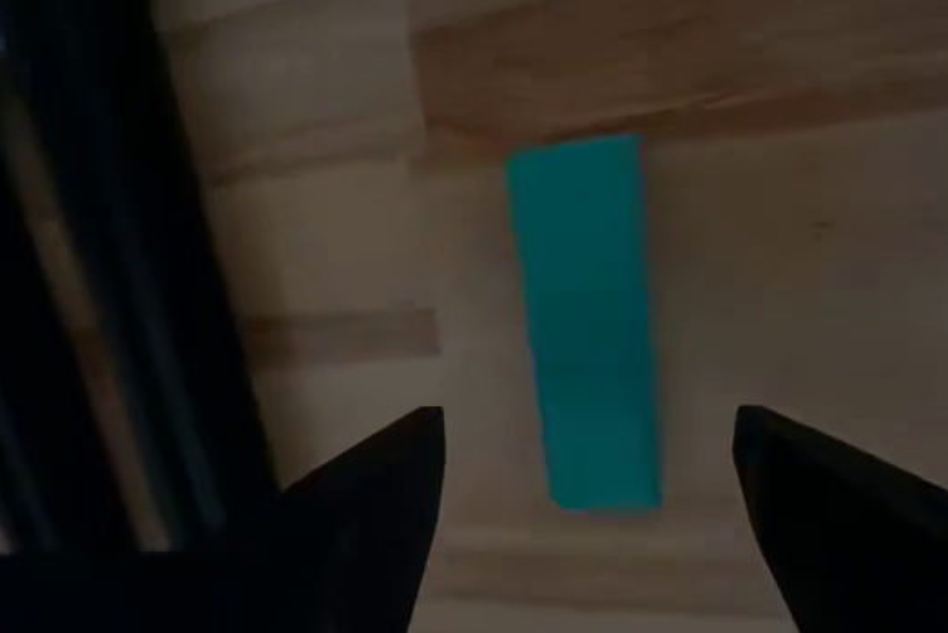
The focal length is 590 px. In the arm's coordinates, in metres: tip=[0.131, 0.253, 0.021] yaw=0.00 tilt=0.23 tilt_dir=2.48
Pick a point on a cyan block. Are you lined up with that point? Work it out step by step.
Cyan block: pixel (582, 327)
Spot straight below the gripper: (599, 396)
Gap right in the picture ≈ -0.004 m
Gap up in the picture ≈ 0.016 m
Picture right, in the arm's axes = (cos(yaw), sin(yaw)) = (cos(0.00), sin(0.00)) = (1.000, 0.000)
Picture up, in the arm's axes = (-sin(yaw), cos(yaw)) = (0.000, 1.000)
Move = gap right · picture right + gap up · picture up = -0.004 · (1.000, 0.000) + 0.016 · (0.000, 1.000) = (-0.004, 0.016) m
Target = tip + move = (0.131, 0.253) + (-0.004, 0.016) = (0.127, 0.269) m
Length of the move = √((-0.004)² + 0.016²) = 0.016 m
Lined up (within 0.02 m)? 0.016 < 0.02, so yes
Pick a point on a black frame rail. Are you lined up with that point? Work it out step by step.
Black frame rail: pixel (115, 272)
Spot straight below the gripper: (599, 396)
Gap right in the picture ≈ -0.119 m
Gap up in the picture ≈ 0.026 m
Picture right, in the arm's axes = (cos(yaw), sin(yaw)) = (cos(0.00), sin(0.00)) = (1.000, 0.000)
Picture up, in the arm's axes = (-sin(yaw), cos(yaw)) = (0.000, 1.000)
Move = gap right · picture right + gap up · picture up = -0.119 · (1.000, 0.000) + 0.026 · (0.000, 1.000) = (-0.119, 0.026) m
Target = tip + move = (0.131, 0.253) + (-0.119, 0.026) = (0.012, 0.279) m
Length of the move = √((-0.119)² + 0.026²) = 0.122 m
Lined up (within 0.02 m)? 0.122 ≥ 0.02, so no
